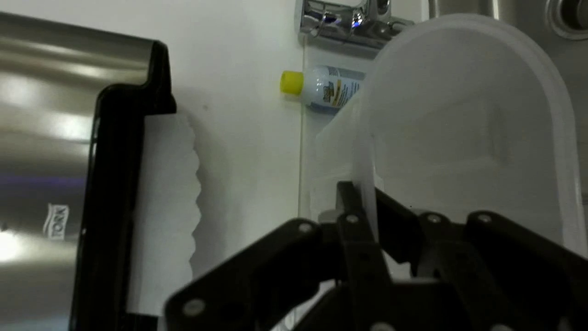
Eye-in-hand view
<question>Locate a bright yellow cap with one point. Answer "None" if you can't see it.</question>
<answer>(x=291, y=82)</answer>
<question>If I'm looking through this camera, how far away is the bottle? Measure in cm. Round it. Answer "None" if you can't see it.</question>
<answer>48</answer>
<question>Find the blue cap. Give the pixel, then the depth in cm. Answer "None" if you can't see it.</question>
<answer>None</answer>
<question>Locate the dispenser and estimate the distance from the camera (cm). Answer "None" if you can't see it.</question>
<answer>(x=41, y=160), 23cm</answer>
